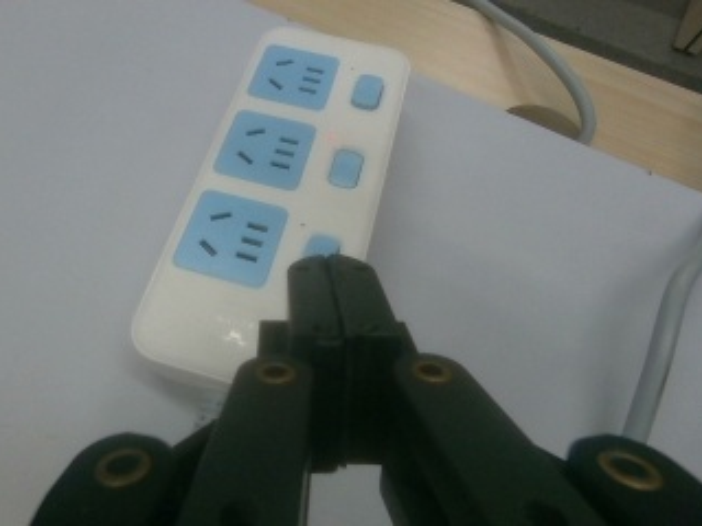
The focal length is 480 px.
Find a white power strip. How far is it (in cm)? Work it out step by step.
Location: (279, 207)
Edge pixels: (197, 175), (365, 250)
Size in the image = √((365 - 197)² + (250 - 175)²) = 184 px
Physical size ≈ 7.1 cm
Depth = focal length × physical size / size in the image = 480 × 7.1 / 184 = 18.5 cm
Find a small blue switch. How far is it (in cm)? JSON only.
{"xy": [367, 90], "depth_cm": 20.5}
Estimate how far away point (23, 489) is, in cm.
16.3
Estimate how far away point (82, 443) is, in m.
0.170
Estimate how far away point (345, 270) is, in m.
0.113
